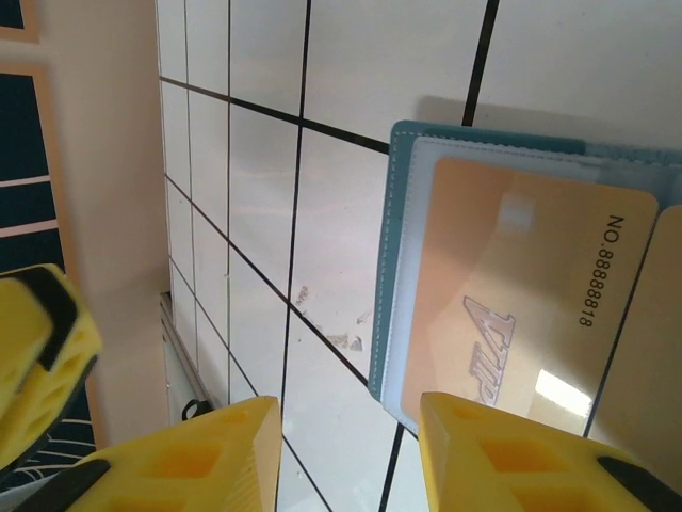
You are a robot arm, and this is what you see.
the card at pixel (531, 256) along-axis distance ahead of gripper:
2.1 cm.
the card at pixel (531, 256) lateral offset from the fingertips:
Right 4.3 cm.
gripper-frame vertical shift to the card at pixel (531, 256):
Up 2.9 cm.
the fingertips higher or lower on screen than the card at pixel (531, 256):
Lower.
